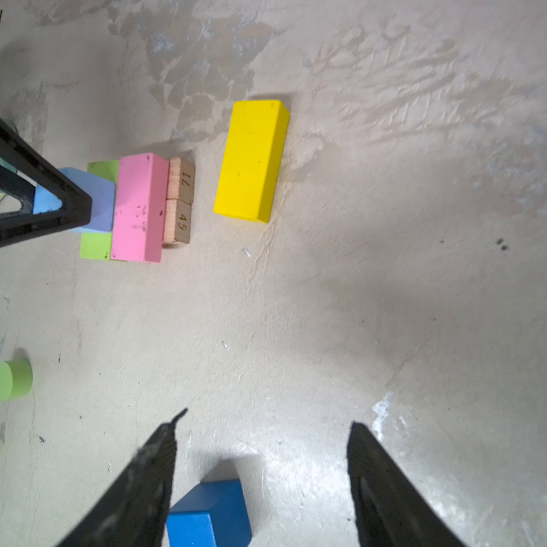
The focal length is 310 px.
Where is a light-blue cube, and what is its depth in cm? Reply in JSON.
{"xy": [95, 185], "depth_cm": 18.2}
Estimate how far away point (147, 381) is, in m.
0.210
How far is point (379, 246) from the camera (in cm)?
15.1
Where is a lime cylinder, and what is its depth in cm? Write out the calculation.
Location: (13, 379)
Endpoints: (10, 361), (16, 397)
Size in pixels = √((16 - 10)² + (397 - 361)²) = 36 px
Real size ≈ 2.9 cm
Distance = focal length · real size / size in pixels = 310 · 2.9 / 36 = 25.0 cm
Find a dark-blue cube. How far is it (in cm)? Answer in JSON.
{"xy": [207, 521], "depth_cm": 14.9}
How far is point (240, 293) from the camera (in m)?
0.183
